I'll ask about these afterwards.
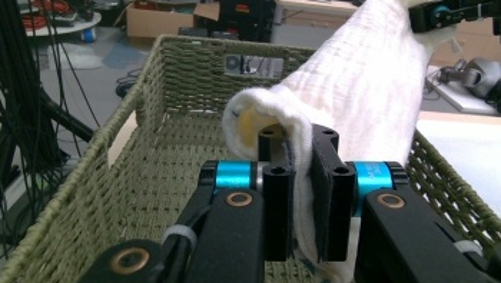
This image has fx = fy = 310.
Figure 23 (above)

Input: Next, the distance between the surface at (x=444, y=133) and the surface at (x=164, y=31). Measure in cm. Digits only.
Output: 232.2
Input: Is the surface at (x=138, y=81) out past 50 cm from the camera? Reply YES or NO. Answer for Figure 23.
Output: NO.
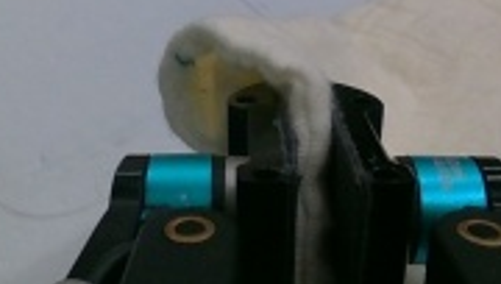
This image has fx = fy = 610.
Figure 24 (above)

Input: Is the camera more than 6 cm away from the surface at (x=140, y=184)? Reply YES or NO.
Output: YES.
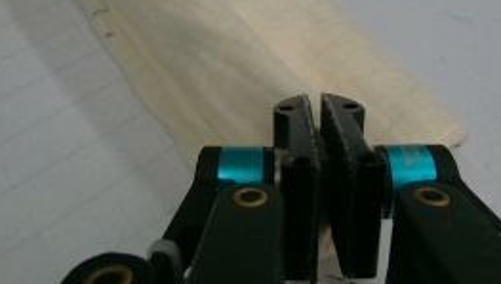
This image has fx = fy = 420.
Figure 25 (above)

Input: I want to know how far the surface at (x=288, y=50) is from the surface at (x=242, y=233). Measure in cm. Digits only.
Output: 7.4
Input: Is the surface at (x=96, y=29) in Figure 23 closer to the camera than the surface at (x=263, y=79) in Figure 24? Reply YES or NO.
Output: NO.
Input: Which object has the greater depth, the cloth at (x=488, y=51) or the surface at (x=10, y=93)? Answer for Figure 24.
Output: surface at (x=10, y=93)
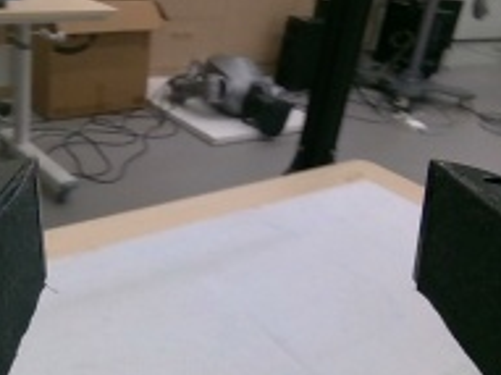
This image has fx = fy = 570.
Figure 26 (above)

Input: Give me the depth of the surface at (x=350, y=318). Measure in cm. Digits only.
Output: 49.4
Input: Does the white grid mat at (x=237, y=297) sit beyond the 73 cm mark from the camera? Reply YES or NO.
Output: NO.
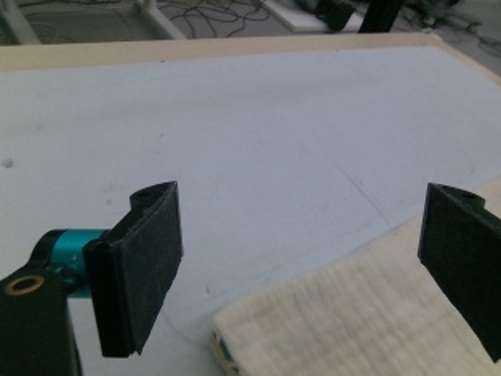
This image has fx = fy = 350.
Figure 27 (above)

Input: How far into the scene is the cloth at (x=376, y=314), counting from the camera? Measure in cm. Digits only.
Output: 17.1
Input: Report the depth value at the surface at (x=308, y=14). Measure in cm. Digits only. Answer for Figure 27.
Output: 222.6
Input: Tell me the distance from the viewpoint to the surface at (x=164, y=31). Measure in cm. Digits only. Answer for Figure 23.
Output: 243.7
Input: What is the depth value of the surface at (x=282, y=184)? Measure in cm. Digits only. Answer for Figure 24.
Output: 7.9
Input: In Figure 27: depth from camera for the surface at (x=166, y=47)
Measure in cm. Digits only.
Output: 33.3
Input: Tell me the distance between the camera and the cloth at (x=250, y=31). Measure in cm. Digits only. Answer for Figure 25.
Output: 12.1
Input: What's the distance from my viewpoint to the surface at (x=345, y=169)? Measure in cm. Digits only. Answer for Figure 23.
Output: 8.1
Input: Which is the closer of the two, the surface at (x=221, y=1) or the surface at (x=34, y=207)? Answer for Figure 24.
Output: surface at (x=34, y=207)
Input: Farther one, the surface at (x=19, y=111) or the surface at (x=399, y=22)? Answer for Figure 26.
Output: surface at (x=399, y=22)
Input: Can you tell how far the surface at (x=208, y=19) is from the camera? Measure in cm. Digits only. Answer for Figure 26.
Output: 322.5
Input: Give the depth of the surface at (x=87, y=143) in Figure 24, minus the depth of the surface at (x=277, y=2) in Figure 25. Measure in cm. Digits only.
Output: 8.8
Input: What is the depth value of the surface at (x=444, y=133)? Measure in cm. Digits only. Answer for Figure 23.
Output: 51.4
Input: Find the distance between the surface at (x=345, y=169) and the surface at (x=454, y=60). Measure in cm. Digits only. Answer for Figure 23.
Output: 332.5
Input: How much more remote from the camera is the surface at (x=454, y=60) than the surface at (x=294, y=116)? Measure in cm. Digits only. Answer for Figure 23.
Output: 263.6
